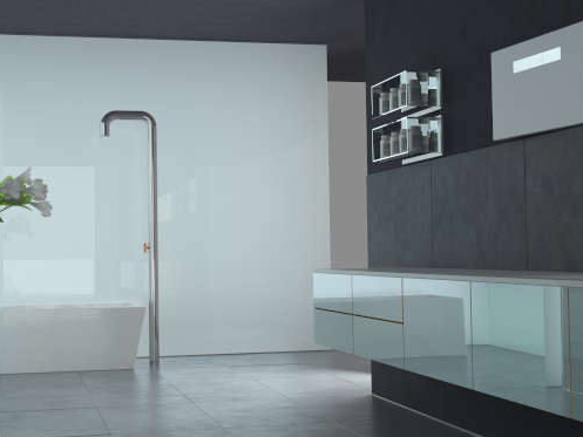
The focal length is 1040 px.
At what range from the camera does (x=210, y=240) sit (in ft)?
40.7

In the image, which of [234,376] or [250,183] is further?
[250,183]

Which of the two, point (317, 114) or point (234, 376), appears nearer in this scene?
point (234, 376)

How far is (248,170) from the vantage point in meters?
12.6

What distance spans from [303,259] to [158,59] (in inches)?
117

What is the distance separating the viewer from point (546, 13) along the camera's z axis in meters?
5.91

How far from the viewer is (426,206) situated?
298 inches

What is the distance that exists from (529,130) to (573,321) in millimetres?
1941

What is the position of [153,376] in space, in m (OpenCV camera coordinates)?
(-1.37, 1.57, 10.28)

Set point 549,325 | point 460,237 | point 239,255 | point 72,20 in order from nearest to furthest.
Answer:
point 549,325 < point 460,237 < point 72,20 < point 239,255

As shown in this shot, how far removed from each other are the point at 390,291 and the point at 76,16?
6.27 metres

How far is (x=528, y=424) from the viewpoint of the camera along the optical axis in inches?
242

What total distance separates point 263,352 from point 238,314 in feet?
1.79

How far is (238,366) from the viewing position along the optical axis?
439 inches

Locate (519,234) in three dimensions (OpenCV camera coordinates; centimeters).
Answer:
(135, 10, 620)

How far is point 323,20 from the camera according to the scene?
11575mm

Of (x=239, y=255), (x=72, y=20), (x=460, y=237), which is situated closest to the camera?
(x=460, y=237)

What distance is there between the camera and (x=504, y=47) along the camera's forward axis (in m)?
6.40

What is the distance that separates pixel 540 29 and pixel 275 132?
6.88 m

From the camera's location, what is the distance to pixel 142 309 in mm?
11001

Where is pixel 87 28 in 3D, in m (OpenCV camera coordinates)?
(-2.32, -2.16, 11.74)

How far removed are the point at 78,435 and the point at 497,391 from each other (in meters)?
3.27

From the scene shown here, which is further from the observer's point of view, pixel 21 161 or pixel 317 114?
pixel 317 114
